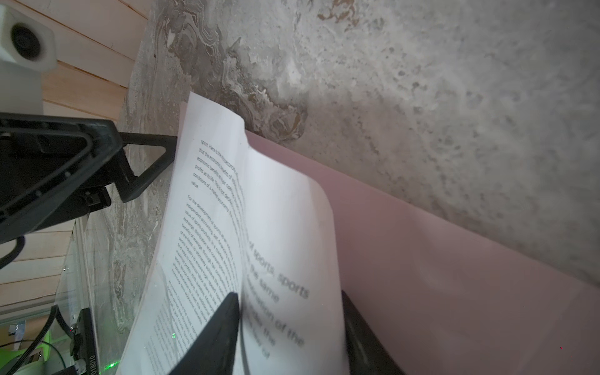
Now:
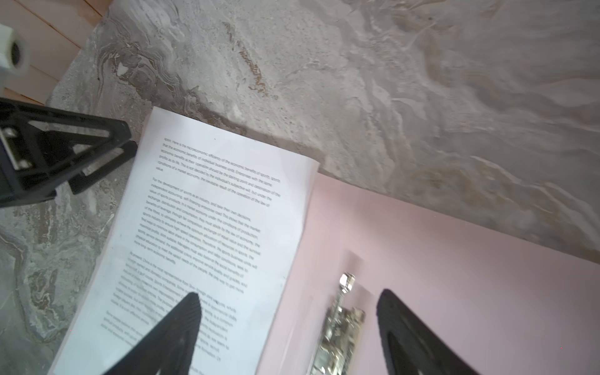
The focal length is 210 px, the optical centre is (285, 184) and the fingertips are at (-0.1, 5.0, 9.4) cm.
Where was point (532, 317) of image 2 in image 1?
out of view
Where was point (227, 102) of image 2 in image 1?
[278, 57]
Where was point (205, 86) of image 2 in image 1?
[249, 34]
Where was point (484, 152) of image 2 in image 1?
out of view
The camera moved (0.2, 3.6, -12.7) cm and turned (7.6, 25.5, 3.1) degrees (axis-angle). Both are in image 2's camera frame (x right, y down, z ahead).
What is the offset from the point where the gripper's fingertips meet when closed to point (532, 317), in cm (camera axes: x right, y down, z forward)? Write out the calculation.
Match in image 1: out of view, so can't triangulate
Estimated depth ≈ 16.0 cm
Right of the camera ≈ 18.9 cm
Down from the camera ≈ 9.5 cm
From the fingertips = (right, down, depth) - fingertips = (18.9, 9.5, 16.0) - (-0.1, 5.0, 9.4) = (19.0, 4.5, 6.6) cm
Between the fingers? no
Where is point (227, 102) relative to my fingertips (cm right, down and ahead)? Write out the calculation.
Match in image 1: (278, 57)
Lens distortion: small
Without the rotation = (278, 57) rotated by (-7.6, -25.5, -3.1) degrees = (173, 83)
Shift in x = 173 - 227 = -54 px
Pixels from centre = 173 - 285 = -112 px
Depth = (focal length · move right - pixels from centre · move ahead) / shift = (210 · 0.2 - (-112) · (-12.7)) / (-54) = (42 - 1422.4) / (-54) = -1380.4 / (-54) = 25.6 cm
Right of the camera ≈ -7.0 cm
Down from the camera ≈ -9.3 cm
From the fingertips = (right, down, depth) - fingertips = (-7.0, -9.3, 25.6) - (-0.1, 5.0, 9.4) = (-6.9, -14.3, 16.2) cm
Between the fingers? no
